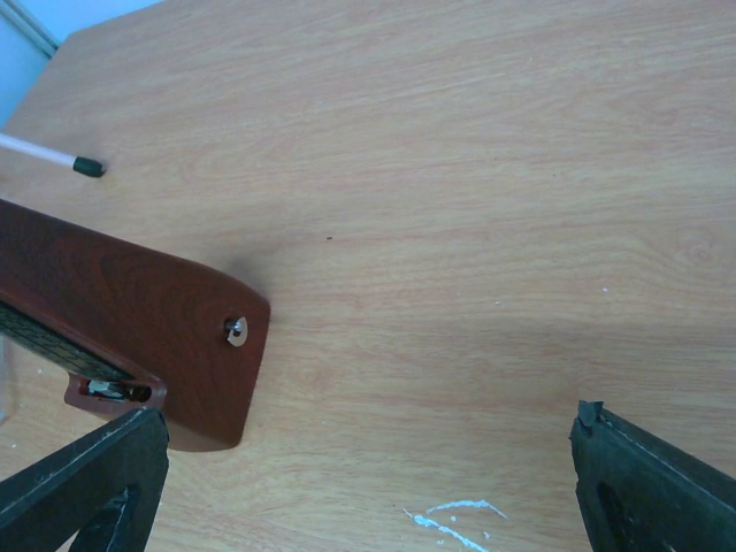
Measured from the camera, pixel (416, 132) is 357 mm away.
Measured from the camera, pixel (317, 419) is 272 mm away.
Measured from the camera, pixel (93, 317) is 210 mm away.
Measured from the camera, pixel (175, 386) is 243 mm away.
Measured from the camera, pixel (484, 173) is 314 mm away.
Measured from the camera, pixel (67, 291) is 201 mm away.
